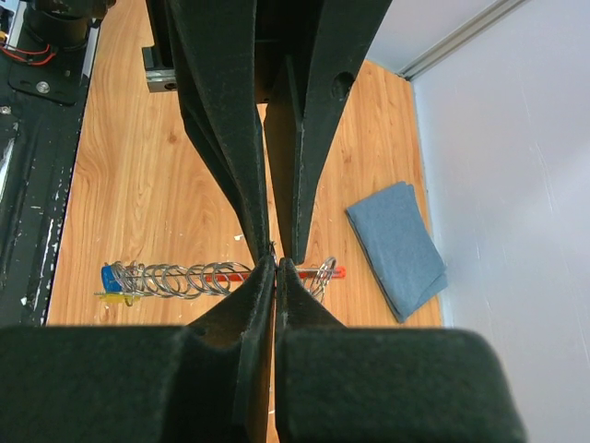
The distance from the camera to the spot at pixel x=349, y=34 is 10.3 centimetres.
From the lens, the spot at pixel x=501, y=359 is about 67.2 centimetres away.
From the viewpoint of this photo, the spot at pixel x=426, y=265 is 74.6 centimetres away.
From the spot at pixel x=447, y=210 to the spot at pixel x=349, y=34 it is 79.2 centimetres.
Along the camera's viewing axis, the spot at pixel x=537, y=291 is 64.2 centimetres out.
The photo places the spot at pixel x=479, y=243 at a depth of 74.6 centimetres.
